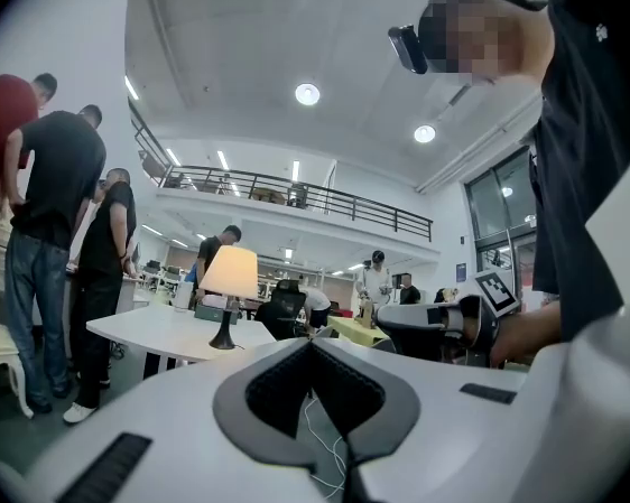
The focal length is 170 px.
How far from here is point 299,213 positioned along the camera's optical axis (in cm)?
371.6

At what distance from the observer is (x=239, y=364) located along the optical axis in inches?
2.63

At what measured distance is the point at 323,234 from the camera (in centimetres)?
381.5

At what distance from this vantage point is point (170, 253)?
501.3cm

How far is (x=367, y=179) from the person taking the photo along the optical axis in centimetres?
459.2

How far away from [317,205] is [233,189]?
6.921ft

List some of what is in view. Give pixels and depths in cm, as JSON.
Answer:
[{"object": "cream shade", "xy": [229, 273], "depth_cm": 51.4}]

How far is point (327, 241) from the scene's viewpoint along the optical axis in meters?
4.137

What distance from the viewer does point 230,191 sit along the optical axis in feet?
12.388

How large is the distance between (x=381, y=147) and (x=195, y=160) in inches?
234.32

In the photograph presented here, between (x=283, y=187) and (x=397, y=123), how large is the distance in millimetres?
3433

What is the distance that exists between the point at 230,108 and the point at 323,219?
3.917 metres

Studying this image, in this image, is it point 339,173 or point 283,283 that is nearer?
point 283,283

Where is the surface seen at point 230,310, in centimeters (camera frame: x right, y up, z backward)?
(-30.9, -21.7, -55.9)

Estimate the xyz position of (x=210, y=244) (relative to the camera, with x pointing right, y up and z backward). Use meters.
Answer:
(-1.095, 0.076, -1.599)

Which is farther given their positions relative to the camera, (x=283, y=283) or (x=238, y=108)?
(x=238, y=108)

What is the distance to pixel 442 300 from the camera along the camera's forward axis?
11.321 feet
